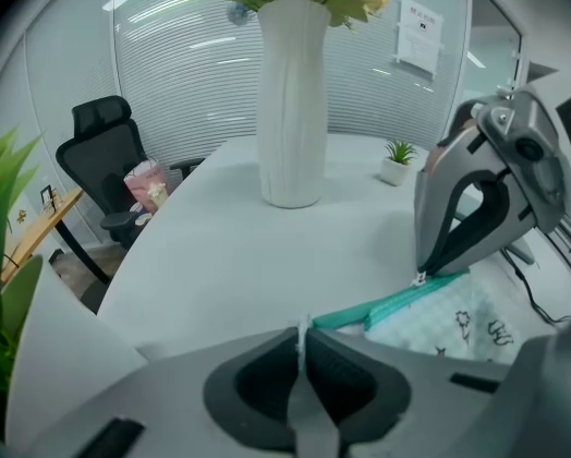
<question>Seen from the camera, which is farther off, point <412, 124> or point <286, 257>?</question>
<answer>Point <412, 124>.</answer>
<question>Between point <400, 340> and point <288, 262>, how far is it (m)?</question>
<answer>0.115 metres.</answer>
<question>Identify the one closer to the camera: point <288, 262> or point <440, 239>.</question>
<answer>Point <440, 239>.</answer>
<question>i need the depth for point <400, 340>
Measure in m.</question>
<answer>0.086 metres.</answer>
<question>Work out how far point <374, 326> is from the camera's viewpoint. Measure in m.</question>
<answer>0.099 metres.</answer>
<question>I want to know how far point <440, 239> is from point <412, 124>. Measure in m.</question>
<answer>1.345 metres.</answer>
